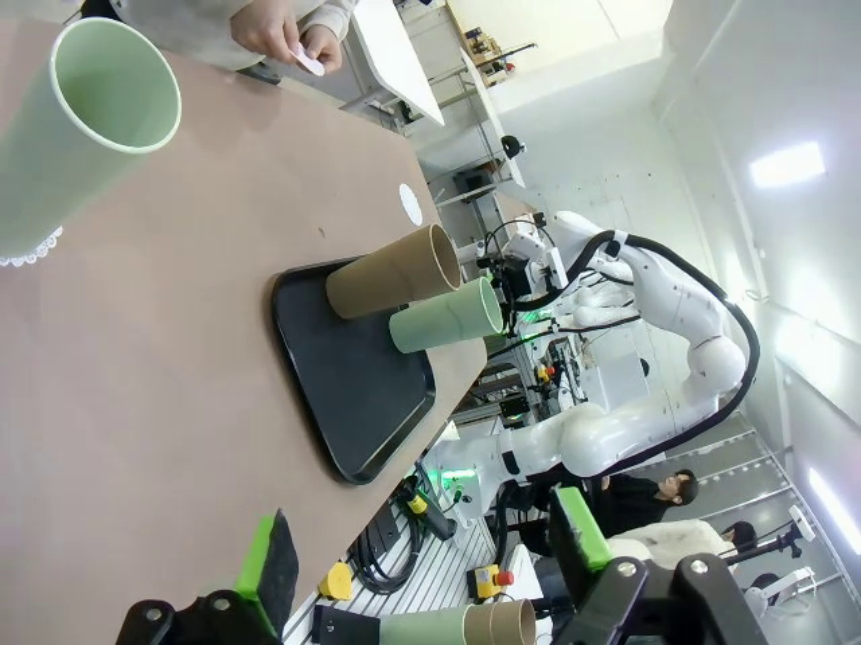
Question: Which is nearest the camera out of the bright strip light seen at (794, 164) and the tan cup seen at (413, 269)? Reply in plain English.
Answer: The bright strip light seen at (794, 164) and the tan cup seen at (413, 269) differ in depth, and the closer of them is the tan cup.

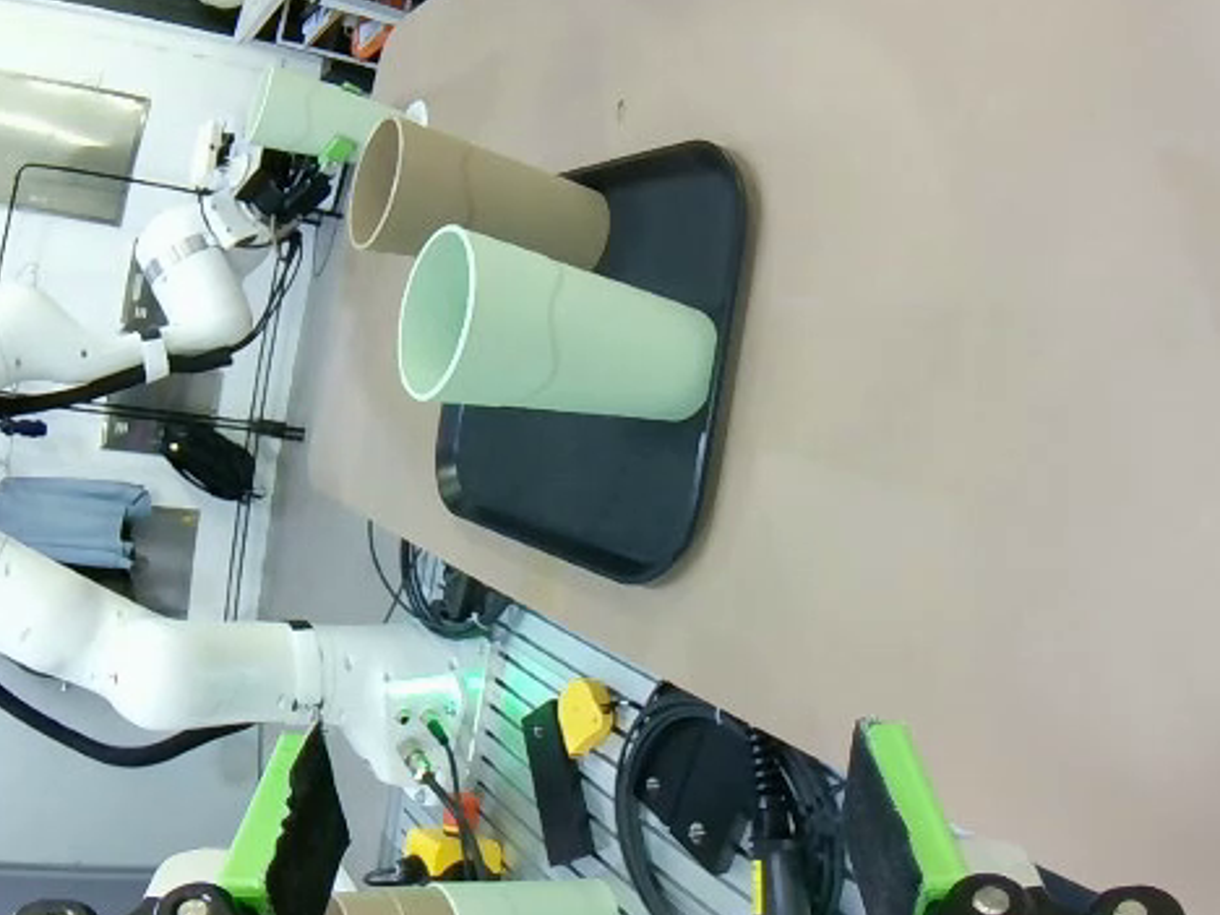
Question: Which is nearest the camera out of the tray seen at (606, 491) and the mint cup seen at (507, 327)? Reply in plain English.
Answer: The tray seen at (606, 491) and the mint cup seen at (507, 327) differ in depth, and the closer of them is the mint cup.

